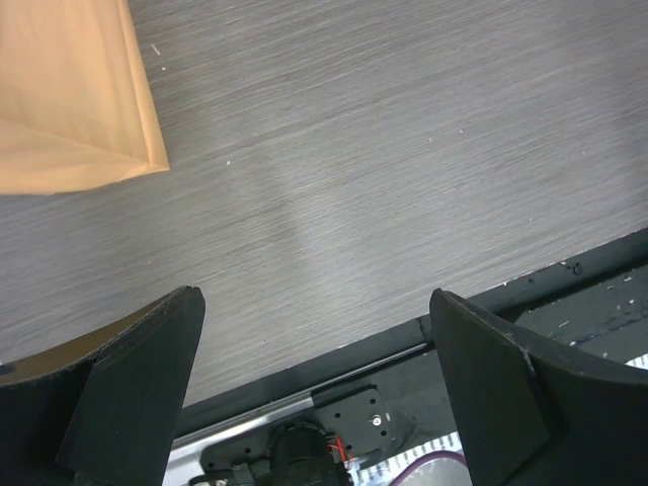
Query: The spot at (x=592, y=64) vs the spot at (x=555, y=420): is the first one farther from the camera?
Result: yes
Query: The spot at (x=93, y=127) and the spot at (x=381, y=378): how much farther off is the second one, in cm? Digits only.
Result: 21.2
Query: Tell me the distance from the viewpoint to the spot at (x=492, y=192). [cm] Digits only.
Result: 42.3
